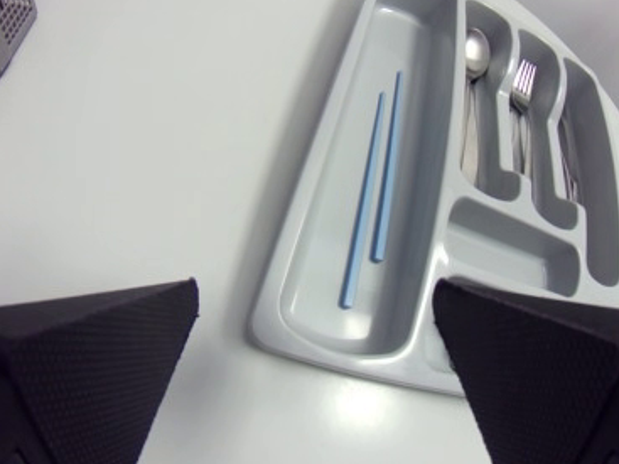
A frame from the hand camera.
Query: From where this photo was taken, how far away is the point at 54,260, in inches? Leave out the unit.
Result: 7.8
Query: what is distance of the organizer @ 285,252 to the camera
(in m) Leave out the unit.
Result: 0.197
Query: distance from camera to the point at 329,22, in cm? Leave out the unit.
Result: 32.1
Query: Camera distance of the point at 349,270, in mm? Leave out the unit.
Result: 236
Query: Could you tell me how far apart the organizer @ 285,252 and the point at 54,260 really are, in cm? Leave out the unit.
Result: 14.4
